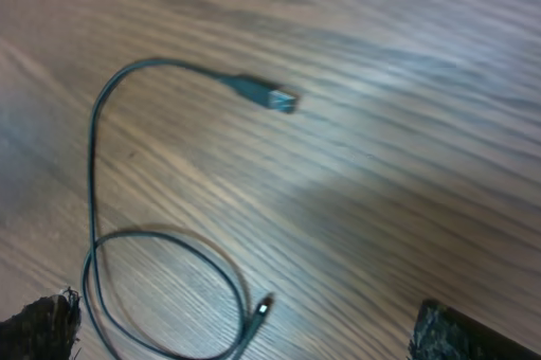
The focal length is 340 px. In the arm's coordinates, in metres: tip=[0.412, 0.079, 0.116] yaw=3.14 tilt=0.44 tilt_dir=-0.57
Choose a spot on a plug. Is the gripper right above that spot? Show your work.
Plug: at (269, 95)
Spot straight below the gripper: (326, 208)
Error right in the picture ~ -0.036 m
Error up in the picture ~ 0.067 m
Picture right, in the arm's axes = (cos(yaw), sin(yaw)) = (cos(3.14), sin(3.14)) = (-1.000, 0.002)
Picture up, in the arm's axes = (-sin(yaw), cos(yaw)) = (-0.002, -1.000)
Move = error right * picture right + error up * picture up = -0.036 * (-1.000, 0.002) + 0.067 * (-0.002, -1.000) = (0.036, -0.067) m
Goal = tip + move = (0.412, 0.079) + (0.036, -0.067) = (0.448, 0.012) m
Distance to move = sqrt(0.036**2 + (-0.067)**2) = 0.076 m
Lined up (within 0.02 m)? 0.076 >= 0.02, so no
